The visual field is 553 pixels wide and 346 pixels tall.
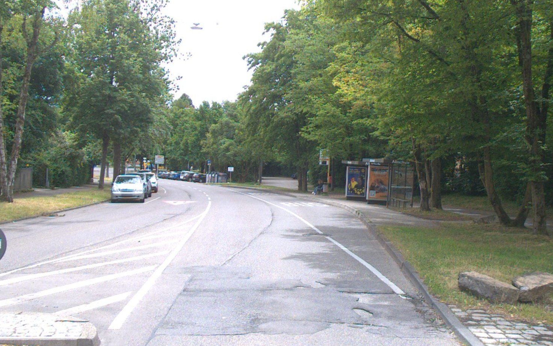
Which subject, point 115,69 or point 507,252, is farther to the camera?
point 115,69

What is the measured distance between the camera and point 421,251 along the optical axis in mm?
11889

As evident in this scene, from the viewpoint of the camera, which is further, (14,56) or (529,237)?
(14,56)

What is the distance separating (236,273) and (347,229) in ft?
29.3

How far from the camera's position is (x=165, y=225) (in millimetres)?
18777

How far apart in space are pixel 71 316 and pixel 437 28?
8880 millimetres

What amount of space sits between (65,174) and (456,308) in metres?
43.7

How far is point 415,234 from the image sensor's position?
1546 cm

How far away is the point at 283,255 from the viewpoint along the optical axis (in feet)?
38.9

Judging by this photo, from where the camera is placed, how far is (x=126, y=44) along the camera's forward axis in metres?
39.0

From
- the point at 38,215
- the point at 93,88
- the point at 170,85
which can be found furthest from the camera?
the point at 170,85

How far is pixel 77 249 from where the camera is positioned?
41.2 ft

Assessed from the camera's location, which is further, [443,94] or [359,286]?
[443,94]

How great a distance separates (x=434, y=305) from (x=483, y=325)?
1.16 m

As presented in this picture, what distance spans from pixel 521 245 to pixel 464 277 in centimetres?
764

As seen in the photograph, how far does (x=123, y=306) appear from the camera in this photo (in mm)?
7108

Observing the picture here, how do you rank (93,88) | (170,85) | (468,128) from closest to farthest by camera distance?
(468,128), (93,88), (170,85)

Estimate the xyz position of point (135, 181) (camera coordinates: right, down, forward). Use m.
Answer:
(-7.95, 0.44, 34.68)

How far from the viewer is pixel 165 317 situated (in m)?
6.74

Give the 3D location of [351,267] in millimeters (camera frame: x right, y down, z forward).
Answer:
(1263, 1529, 10276)

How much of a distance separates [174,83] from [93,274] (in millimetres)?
40668

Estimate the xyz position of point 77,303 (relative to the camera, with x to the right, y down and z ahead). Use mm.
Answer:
(-2346, 1465, 7276)

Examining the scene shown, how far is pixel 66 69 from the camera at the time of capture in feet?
105
